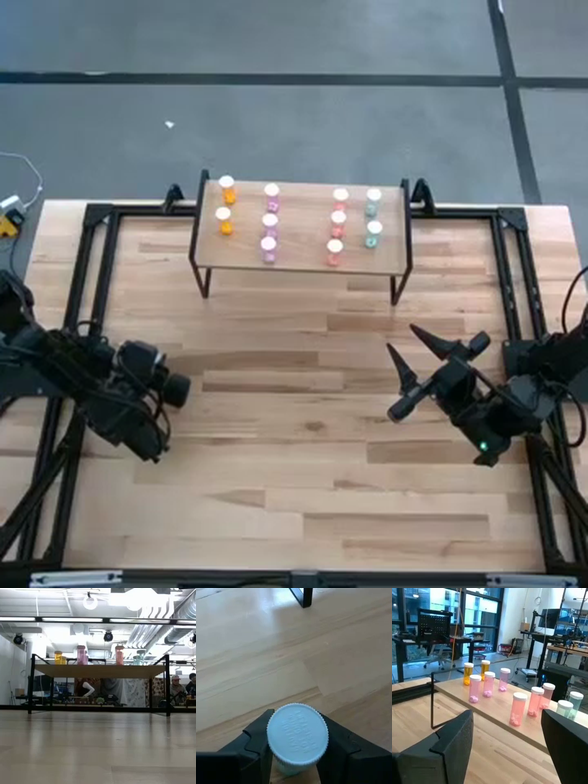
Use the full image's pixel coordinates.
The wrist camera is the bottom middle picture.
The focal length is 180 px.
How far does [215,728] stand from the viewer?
138 mm

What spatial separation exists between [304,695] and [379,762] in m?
0.105

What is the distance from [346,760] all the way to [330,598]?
200 millimetres

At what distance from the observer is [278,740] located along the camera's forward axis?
7.0 cm

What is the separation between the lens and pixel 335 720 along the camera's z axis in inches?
5.48

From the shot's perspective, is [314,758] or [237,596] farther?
[237,596]

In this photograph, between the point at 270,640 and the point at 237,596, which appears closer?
the point at 270,640

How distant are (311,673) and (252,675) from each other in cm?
5.5

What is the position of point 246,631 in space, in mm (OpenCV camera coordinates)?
(-53, -60, 191)

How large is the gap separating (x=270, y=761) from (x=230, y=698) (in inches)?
3.38

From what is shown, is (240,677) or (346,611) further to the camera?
(346,611)

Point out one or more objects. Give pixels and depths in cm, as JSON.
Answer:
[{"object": "white cap", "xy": [269, 741], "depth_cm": 7.0}]

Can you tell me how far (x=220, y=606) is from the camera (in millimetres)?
216

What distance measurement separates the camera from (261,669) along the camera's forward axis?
16.5 cm

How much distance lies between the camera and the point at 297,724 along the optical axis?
0.073 metres

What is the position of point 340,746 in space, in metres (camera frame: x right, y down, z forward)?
(0.017, 0.022, 0.066)

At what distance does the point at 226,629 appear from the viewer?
19.4cm

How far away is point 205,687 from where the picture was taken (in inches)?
6.19
